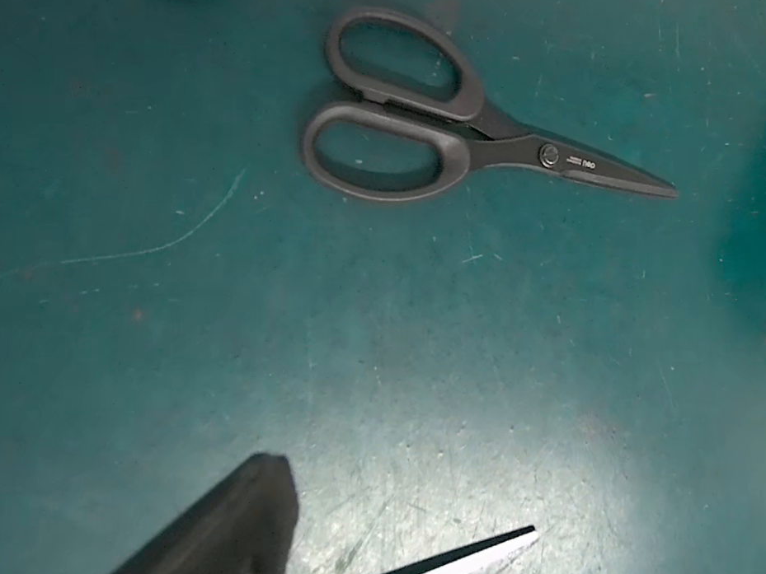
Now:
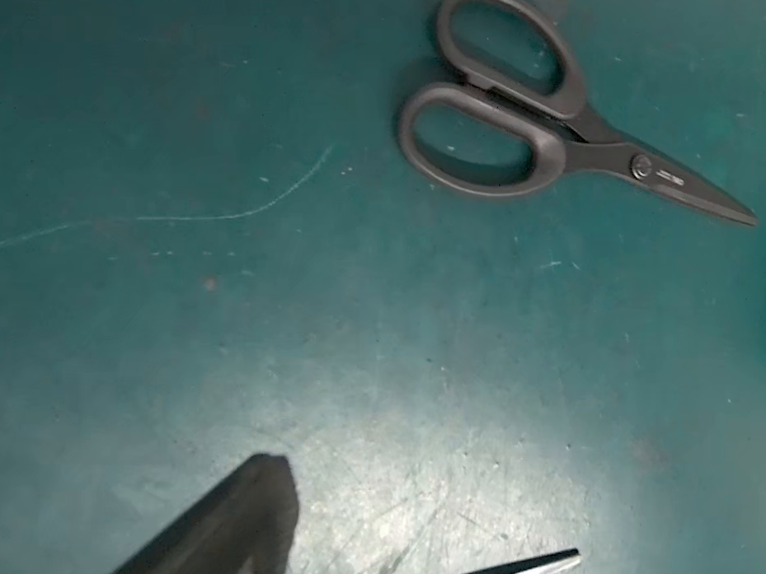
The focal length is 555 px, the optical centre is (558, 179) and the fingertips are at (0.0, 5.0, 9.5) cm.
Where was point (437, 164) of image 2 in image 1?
[344, 178]
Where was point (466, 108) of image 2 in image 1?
[366, 122]
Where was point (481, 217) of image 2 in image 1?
[396, 222]
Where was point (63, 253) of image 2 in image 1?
out of view
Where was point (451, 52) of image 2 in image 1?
[344, 72]
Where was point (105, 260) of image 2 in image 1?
[36, 304]
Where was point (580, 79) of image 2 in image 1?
[477, 81]
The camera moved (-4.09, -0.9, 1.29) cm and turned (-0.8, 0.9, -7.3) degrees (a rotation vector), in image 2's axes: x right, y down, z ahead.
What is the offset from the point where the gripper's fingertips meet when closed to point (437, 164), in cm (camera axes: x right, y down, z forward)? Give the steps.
Same point in image 1: (344, 178)
Lens distortion: small
Without the rotation = (344, 178) rotated by (0.8, -0.9, 7.3) degrees = (336, 142)
Disparity in x = 336 - 437 = -101 px
Pixels from centre = 336 - 558 = -222 px
Depth = (focal length · move right - pixels from centre · move ahead) / disparity = (555 · (-4.09) - (-222) · 1.29) / (-101) = (-2269.95 - (-286.38)) / (-101) = -1983.57 / (-101) = 19.6 cm
Right of the camera = (x - centre x) · depth / focal length = (437 - 558) · 19.6 / 555 = -4.3 cm
Down from the camera = (y - centre y) · depth / focal length = (164 - 179) · 19.6 / 555 = -0.5 cm
Offset = (right, down, depth) - fingertips = (-4.3, -0.5, 19.6) - (0.0, 5.0, 9.5) = (-4.3, -5.5, 10.1) cm
If I closed now, would that point be between the fingertips? no
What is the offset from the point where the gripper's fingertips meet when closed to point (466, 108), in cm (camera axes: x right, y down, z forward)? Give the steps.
Same point in image 1: (366, 122)
Lens distortion: small
Without the rotation = (366, 122) rotated by (0.8, -0.9, 7.3) degrees = (365, 89)
Disparity in x = 365 - 466 = -101 px
Pixels from centre = 365 - 558 = -193 px
Depth = (focal length · move right - pixels from centre · move ahead) / disparity = (555 · (-4.09) - (-193) · 1.29) / (-101) = (-2269.95 - (-248.97)) / (-101) = -2020.98 / (-101) = 20.0 cm
Right of the camera ≈ -3.3 cm
Down from the camera ≈ -2.4 cm
Offset = (right, down, depth) - fingertips = (-3.3, -2.4, 20.0) - (0.0, 5.0, 9.5) = (-3.3, -7.4, 10.5) cm
If I closed now, would that point be between the fingertips? no
